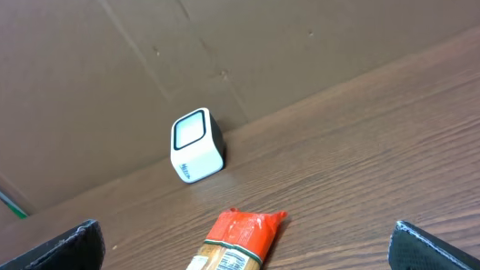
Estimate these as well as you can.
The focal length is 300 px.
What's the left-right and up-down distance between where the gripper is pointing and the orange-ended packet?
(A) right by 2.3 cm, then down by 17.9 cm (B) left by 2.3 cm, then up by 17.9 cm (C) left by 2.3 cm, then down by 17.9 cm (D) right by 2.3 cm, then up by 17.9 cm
(C) left by 2.3 cm, then down by 17.9 cm
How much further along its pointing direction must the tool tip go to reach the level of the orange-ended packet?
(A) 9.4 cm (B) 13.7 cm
(B) 13.7 cm
